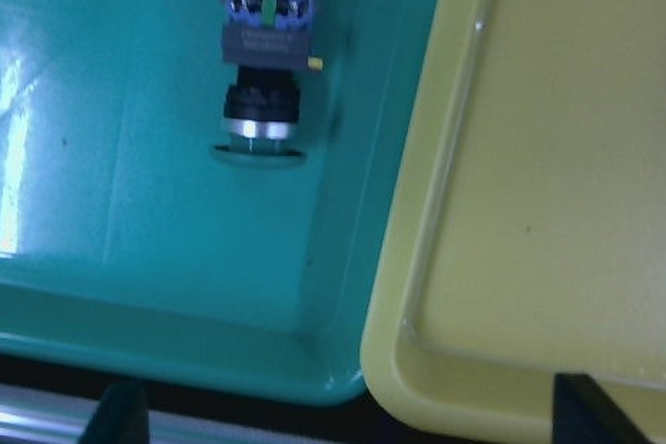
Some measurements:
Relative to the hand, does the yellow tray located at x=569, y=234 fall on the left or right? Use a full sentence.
The yellow tray located at x=569, y=234 is positioned to the gripper's right.
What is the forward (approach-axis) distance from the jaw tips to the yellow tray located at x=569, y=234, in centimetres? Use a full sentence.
Along the tool axis, the yellow tray located at x=569, y=234 sits beyond the tool tip by 13 cm.
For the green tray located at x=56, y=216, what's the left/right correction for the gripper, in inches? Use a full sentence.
The side-to-side move that centers the gripper on the green tray located at x=56, y=216 is 5 in left.
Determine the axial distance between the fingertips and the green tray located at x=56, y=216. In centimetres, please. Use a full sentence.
Counting only the direction the gripper points, the green tray located at x=56, y=216 is ahead of the jaw tips by 13 cm.
